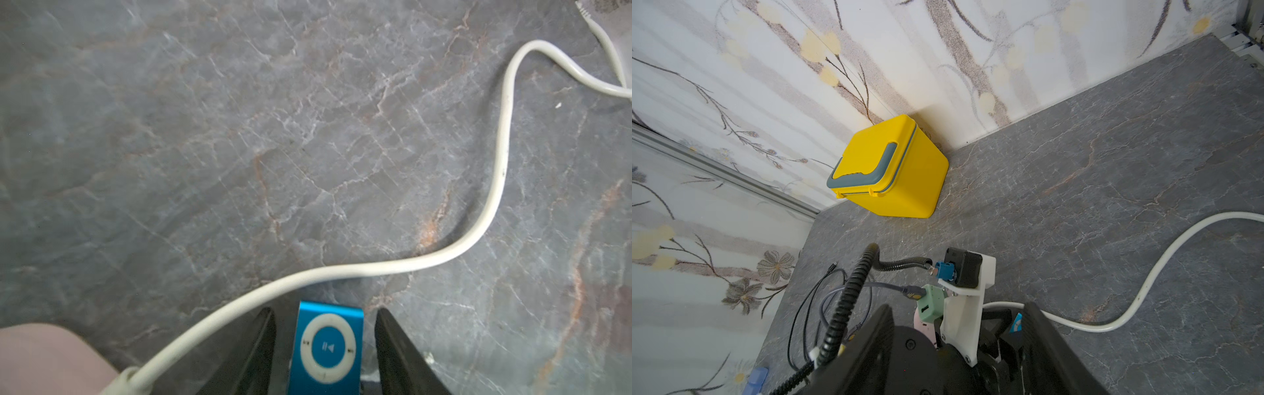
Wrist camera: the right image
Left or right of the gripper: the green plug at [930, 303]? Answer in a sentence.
The green plug at [930, 303] is positioned to the gripper's left.

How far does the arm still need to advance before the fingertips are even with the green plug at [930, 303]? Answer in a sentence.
Projected onto the approach axis, the distance from the fingertips to the green plug at [930, 303] comes to 142mm.

